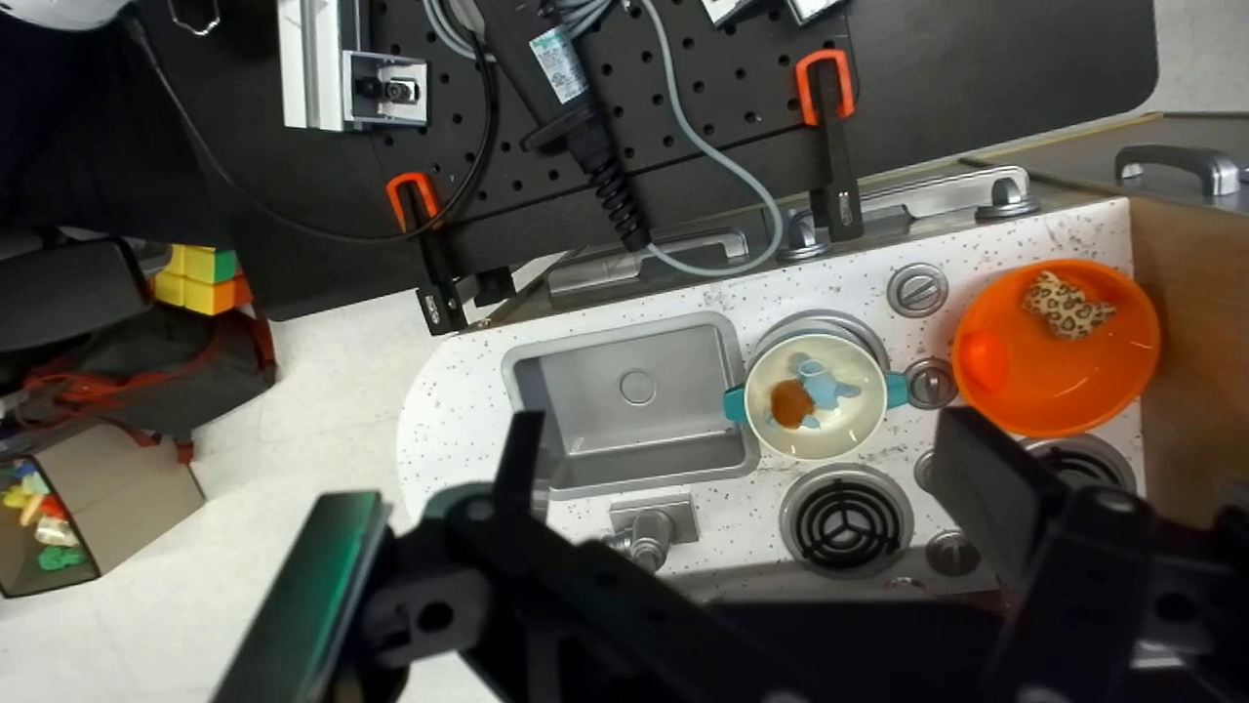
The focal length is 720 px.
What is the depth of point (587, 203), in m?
0.502
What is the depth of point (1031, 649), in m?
0.077
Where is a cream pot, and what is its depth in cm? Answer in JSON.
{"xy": [833, 435], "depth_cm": 68.0}
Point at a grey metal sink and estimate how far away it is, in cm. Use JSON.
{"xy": [604, 381], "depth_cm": 83.6}
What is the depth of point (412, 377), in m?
1.529
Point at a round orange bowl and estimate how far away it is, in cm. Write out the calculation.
Location: (1063, 400)
Opposite edges: (1033, 262), (1079, 433)
Size in pixels = √((1079 − 1033)² + (433 − 262)²) = 177 px
Real size ≈ 15.8 cm
Depth = focal length × real size / size in pixels = 720 × 15.8 / 177 = 64.3 cm
